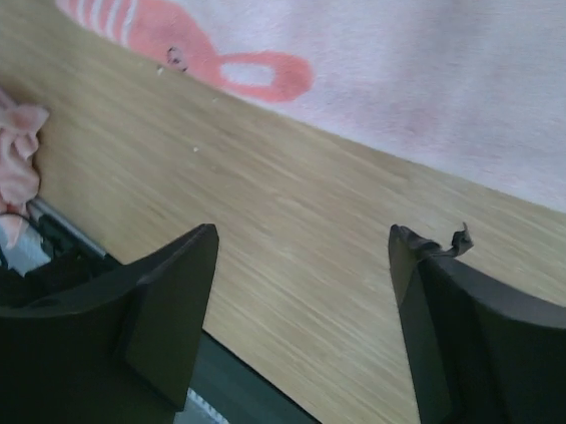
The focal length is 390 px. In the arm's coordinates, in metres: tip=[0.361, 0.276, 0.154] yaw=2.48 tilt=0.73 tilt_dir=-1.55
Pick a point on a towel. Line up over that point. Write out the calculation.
Towel: at (482, 73)
Going straight down, the gripper lands at: (403, 154)
Error right in the image ~ 0.041 m
Error up in the image ~ 0.053 m
Image right, in the arm's axes = (cos(yaw), sin(yaw)) = (cos(2.48), sin(2.48)) = (-0.789, 0.614)
Image up, in the arm's axes = (-sin(yaw), cos(yaw)) = (-0.614, -0.789)
Move = error right * image right + error up * image up = 0.041 * (-0.789, 0.614) + 0.053 * (-0.614, -0.789) = (-0.065, -0.017) m
Goal = tip + move = (0.361, 0.276) + (-0.065, -0.017) = (0.296, 0.259) m
Distance to move = sqrt((-0.065)**2 + (-0.017)**2) = 0.067 m
Lined up before moving (within 0.02 m)? 0.067 >= 0.02, so no
